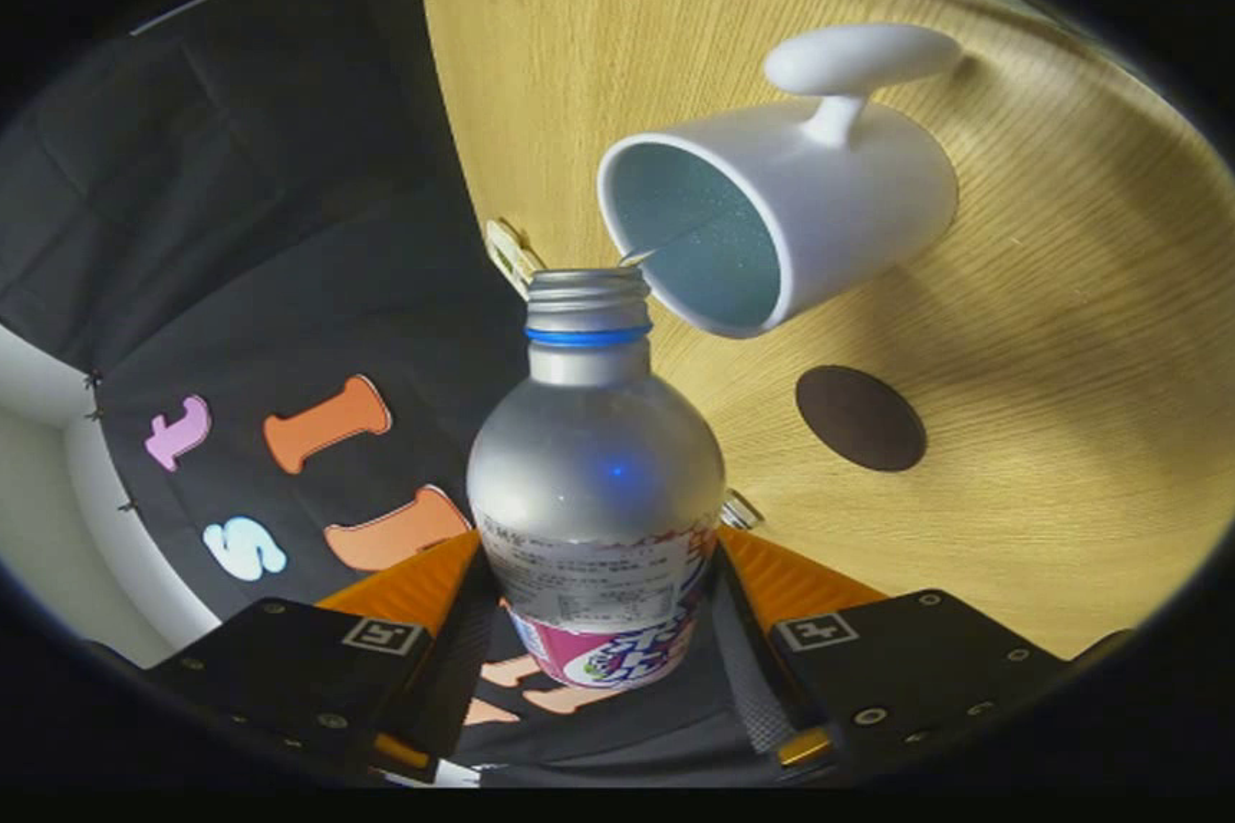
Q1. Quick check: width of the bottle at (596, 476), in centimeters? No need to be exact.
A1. 6 cm

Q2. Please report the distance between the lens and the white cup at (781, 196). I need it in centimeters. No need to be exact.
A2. 7 cm

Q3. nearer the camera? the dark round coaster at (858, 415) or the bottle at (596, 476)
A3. the bottle

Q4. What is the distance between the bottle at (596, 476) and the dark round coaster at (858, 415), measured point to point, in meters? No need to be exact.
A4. 0.16 m

